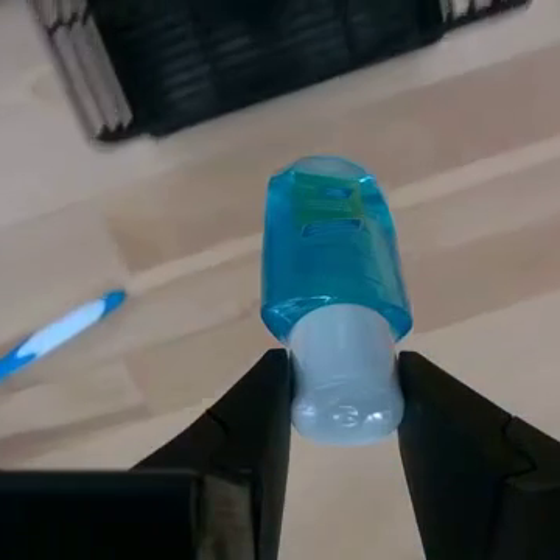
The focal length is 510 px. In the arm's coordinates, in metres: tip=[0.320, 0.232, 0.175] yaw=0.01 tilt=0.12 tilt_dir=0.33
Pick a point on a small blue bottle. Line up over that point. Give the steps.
Small blue bottle: at (333, 255)
Where the gripper would land: (340, 372)
Offset right in the picture ≈ 0.001 m
Offset up in the picture ≈ 0.021 m
Picture right, in the arm's axes = (cos(yaw), sin(yaw)) = (cos(0.01), sin(0.01)) = (1.000, 0.010)
Picture up, in the arm's axes = (-sin(yaw), cos(yaw)) = (-0.010, 1.000)
Move = offset right * picture right + offset up * picture up = 0.001 * (1.000, 0.010) + 0.021 * (-0.010, 1.000) = (0.001, 0.021) m
New position = tip + move = (0.320, 0.232) + (0.001, 0.021) = (0.321, 0.253) m
Length of the move = sqrt(0.001^2 + 0.021^2) = 0.021 m
Lined up before the move (within 0.02 m)? 0.021 >= 0.02, so no
